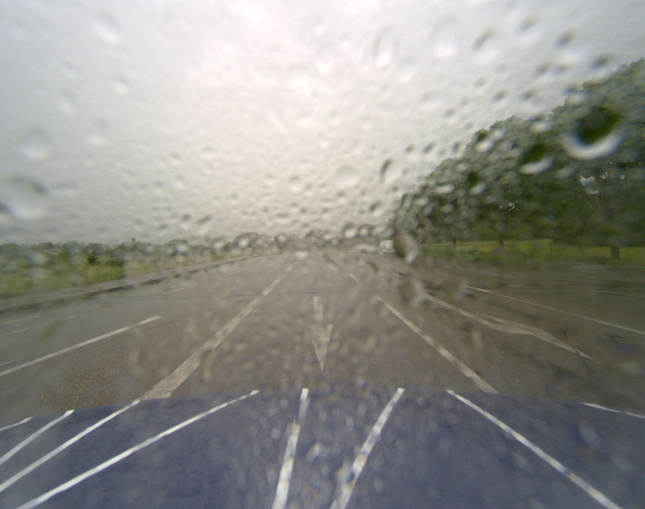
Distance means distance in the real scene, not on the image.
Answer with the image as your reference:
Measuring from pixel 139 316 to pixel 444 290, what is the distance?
9.13 meters

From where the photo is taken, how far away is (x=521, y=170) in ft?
63.2

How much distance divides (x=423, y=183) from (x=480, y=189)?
14041 mm

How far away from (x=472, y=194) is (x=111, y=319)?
26652mm

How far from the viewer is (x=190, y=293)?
35.2 feet

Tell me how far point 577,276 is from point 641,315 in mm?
8811

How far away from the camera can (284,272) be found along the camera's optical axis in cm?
1648

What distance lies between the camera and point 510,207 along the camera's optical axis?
967 inches

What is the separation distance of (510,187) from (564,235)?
45.3 m

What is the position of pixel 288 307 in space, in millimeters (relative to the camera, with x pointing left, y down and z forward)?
(927, 1416, 7525)

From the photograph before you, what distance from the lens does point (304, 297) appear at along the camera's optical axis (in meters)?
8.92

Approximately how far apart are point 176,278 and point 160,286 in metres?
3.25

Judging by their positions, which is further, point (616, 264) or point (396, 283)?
point (616, 264)

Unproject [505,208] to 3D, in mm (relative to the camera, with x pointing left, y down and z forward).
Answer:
(-15356, -3903, 24793)

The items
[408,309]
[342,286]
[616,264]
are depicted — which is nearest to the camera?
[408,309]

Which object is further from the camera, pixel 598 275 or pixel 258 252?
pixel 258 252

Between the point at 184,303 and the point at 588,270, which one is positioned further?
the point at 588,270

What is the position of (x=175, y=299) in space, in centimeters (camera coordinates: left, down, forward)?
(506, 154, 939)

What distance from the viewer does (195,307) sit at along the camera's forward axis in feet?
26.4

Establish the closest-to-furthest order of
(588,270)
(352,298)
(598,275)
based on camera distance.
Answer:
(352,298), (598,275), (588,270)

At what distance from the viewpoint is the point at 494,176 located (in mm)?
24416

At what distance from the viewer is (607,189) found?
18954 mm

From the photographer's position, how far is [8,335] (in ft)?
19.5
